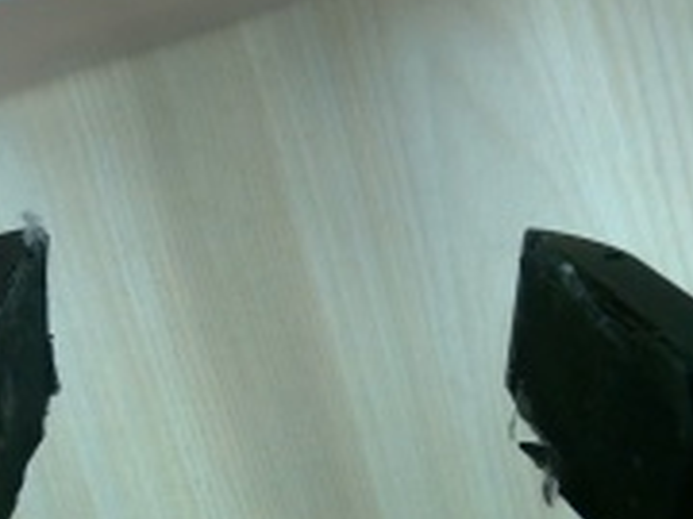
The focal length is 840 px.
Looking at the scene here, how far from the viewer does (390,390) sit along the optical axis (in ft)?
0.841

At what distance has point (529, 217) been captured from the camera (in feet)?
0.853

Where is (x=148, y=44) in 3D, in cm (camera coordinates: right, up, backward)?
(-5.3, 5.8, -21.9)

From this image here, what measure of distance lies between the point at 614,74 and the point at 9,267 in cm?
21.8

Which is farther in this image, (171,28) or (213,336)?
(213,336)

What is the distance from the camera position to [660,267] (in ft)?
0.890

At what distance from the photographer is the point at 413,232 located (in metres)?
0.252

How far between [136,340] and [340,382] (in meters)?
0.062

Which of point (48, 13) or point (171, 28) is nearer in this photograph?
point (48, 13)

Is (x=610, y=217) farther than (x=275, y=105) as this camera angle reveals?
Yes

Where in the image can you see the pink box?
[28,9]

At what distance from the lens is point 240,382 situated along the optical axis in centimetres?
24.5

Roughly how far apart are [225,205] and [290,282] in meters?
0.030

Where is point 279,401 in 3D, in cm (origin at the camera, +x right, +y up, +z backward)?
(-2.1, -4.2, -24.9)

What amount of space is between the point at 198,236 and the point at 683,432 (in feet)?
0.588

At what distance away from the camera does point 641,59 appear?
0.862 feet

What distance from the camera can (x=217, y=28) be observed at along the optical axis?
0.755 feet

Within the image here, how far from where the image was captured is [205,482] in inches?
9.70
